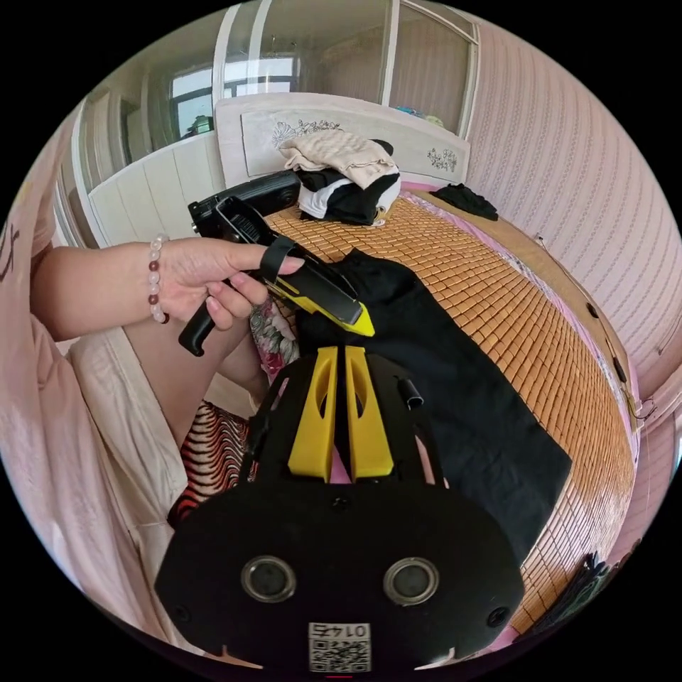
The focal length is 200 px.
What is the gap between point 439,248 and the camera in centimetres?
61.9

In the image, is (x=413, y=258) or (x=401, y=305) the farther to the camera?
(x=413, y=258)

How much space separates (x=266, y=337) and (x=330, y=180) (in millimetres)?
515

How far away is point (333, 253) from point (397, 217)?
47.8 centimetres

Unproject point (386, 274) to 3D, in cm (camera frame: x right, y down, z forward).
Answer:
(8.9, -14.8, 38.4)

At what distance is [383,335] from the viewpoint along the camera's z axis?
31.9cm

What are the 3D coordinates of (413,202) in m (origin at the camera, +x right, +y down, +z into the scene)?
(0.425, -0.876, 0.979)

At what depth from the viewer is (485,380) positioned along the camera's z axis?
0.310 metres

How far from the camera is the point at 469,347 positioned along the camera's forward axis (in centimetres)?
33.8

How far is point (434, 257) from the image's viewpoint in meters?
0.573

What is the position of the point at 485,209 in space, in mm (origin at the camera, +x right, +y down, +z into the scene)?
(1198, -1159, 1170)

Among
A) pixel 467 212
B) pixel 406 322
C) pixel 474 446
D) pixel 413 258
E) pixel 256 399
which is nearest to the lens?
pixel 474 446

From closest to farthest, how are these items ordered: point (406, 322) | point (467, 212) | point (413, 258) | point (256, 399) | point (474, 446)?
point (474, 446) < point (406, 322) < point (413, 258) < point (256, 399) < point (467, 212)

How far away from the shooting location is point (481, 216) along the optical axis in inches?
44.74

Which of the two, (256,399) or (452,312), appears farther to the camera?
(256,399)

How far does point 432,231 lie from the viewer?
71.4 cm

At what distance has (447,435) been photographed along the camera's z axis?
0.256 meters

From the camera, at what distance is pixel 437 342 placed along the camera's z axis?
0.332 m

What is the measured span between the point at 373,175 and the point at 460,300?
49.4cm

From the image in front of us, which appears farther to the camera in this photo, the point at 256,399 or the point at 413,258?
the point at 256,399

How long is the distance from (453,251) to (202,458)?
909mm

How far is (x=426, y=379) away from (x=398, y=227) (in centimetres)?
65.4

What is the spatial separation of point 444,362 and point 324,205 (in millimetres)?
597
